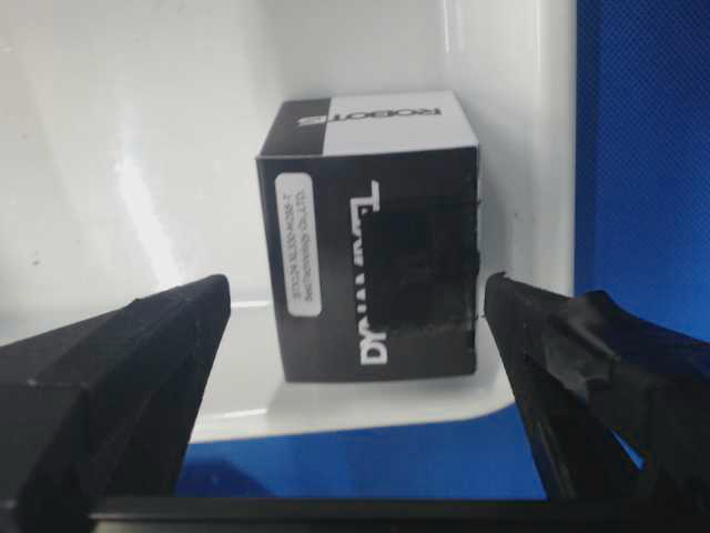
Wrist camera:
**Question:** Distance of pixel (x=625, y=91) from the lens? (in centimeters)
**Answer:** About 19.6 centimeters.

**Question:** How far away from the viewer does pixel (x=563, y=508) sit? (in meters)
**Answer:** About 0.074 meters.

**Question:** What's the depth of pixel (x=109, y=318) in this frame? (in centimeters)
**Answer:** About 11.7 centimeters.

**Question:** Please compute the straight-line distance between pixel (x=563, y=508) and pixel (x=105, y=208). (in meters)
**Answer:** About 0.173 meters.

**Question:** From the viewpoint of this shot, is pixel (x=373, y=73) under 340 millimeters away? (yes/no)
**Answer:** Yes.

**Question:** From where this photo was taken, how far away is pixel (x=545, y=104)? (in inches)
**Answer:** About 6.3 inches.

